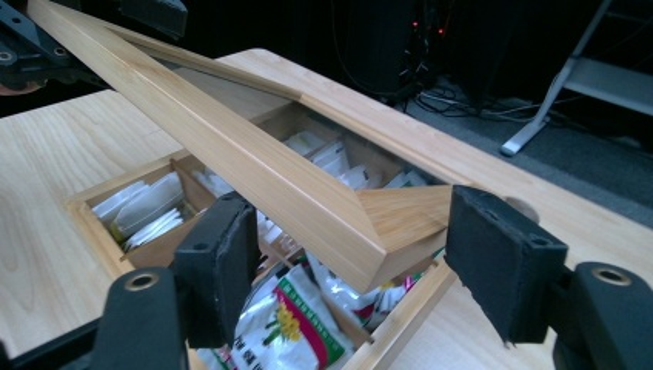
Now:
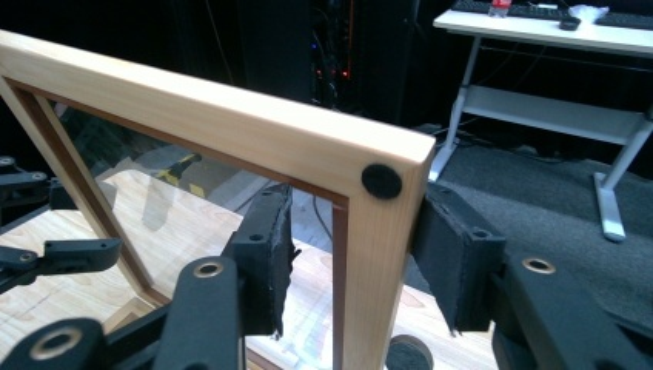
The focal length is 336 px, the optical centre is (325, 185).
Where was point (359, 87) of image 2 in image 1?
[453, 47]
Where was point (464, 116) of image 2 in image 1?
[564, 92]
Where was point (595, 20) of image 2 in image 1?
out of view
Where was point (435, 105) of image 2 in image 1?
[531, 78]
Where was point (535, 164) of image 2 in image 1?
[634, 157]
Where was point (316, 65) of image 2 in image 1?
[415, 17]
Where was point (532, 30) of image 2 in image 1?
out of view
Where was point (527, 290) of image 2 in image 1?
on the gripper
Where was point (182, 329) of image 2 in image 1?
on the gripper
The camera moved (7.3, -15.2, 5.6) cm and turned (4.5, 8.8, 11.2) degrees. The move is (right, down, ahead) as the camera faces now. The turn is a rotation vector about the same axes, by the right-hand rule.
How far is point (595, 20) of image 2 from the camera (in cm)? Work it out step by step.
In image 1: out of view, so can't triangulate
Depth ≈ 123.4 cm
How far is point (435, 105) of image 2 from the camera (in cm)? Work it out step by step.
In image 1: (531, 78)
Lens distortion: small
Corrected for the turn = (531, 78) rotated by (-4.5, -8.8, -11.2) degrees = (443, 83)
Parallax in y = 83 - 105 = -22 px
Pixels from centre = 83 - 185 = -102 px
Depth = (focal length × move down - pixels from centre × move ahead) / parallax = (336 × (-15.2) - (-102) × 5.6) / (-22) = (-5107.2 - (-571.2)) / (-22) = -4536 / (-22) = 206.2 cm
